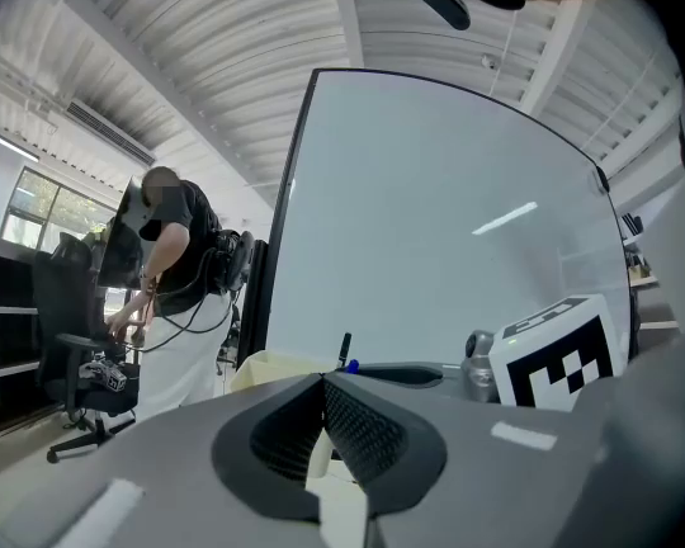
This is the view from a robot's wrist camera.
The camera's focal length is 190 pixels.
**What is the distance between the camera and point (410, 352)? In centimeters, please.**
~25.3 centimeters.

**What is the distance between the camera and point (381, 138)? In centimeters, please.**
~33.4 centimeters.

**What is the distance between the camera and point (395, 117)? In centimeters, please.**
~34.9 centimeters.

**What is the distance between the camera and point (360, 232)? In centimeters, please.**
~29.2 centimeters.

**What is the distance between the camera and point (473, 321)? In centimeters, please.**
~26.1 centimeters.

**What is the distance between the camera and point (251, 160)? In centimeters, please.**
~218.2 centimeters.

